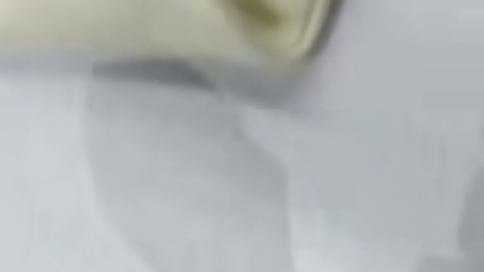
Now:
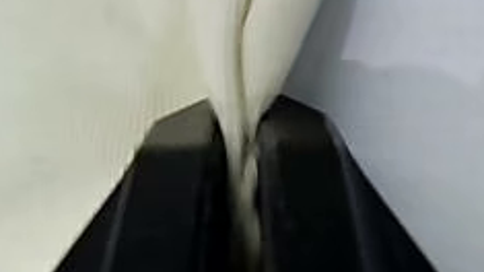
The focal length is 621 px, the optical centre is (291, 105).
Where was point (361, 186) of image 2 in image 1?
on the gripper
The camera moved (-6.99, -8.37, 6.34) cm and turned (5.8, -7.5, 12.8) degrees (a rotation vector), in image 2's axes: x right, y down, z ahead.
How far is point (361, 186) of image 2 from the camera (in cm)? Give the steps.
Match in image 1: it moves with the camera, so can't triangulate
Depth ≈ 7.1 cm
